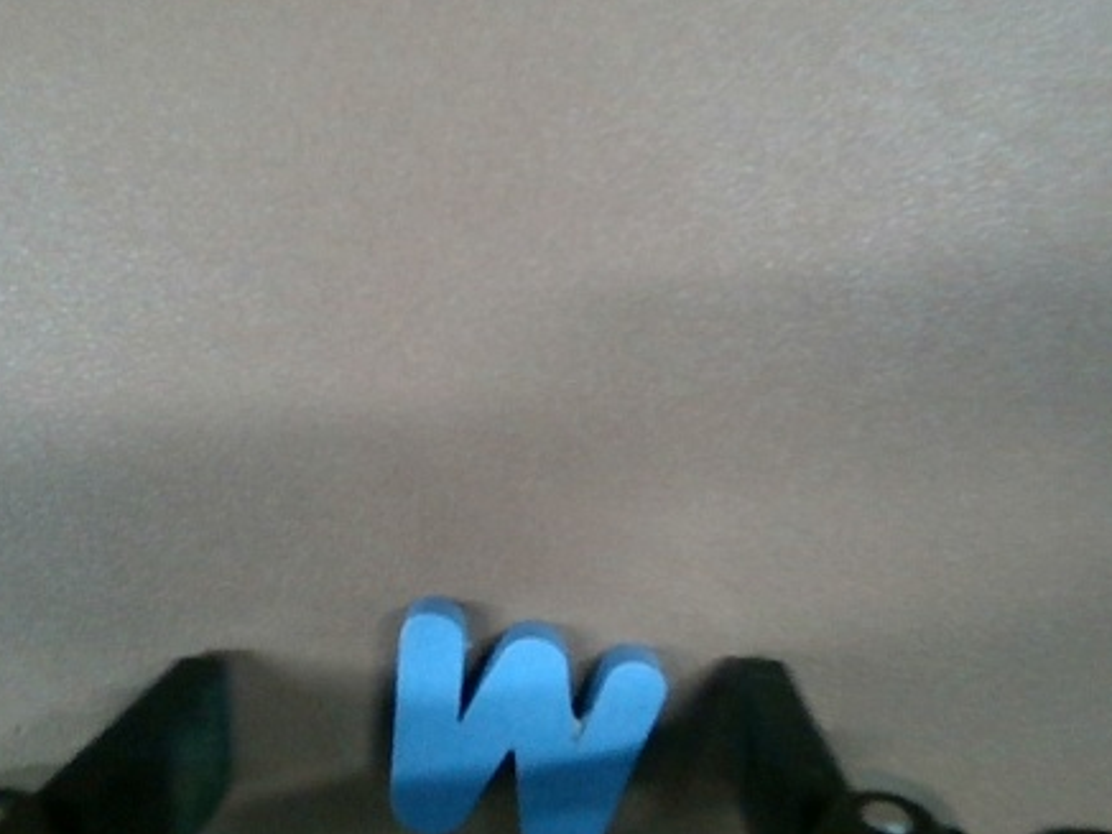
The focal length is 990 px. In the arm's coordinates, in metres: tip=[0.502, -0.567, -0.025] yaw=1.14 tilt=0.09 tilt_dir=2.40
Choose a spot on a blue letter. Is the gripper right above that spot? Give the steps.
Blue letter: pixel (572, 763)
Where the gripper would land: (481, 716)
Error right in the image ≈ 0.013 m
Error up in the image ≈ 0.002 m
Image right, in the arm's axes = (cos(yaw), sin(yaw)) = (cos(1.14), sin(1.14)) = (0.418, 0.909)
Image up, in the arm's axes = (-sin(yaw), cos(yaw)) = (-0.909, 0.418)
Move = error right × image right + error up × image up = 0.013 × (0.418, 0.909) + 0.002 × (-0.909, 0.418) = (0.004, 0.013) m
New position = tip + move = (0.502, -0.567) + (0.004, 0.013) = (0.506, -0.554) m
Distance to move = √(0.004² + 0.013²) = 0.014 m
Lined up (within 0.02 m)? 0.014 < 0.02, so yes
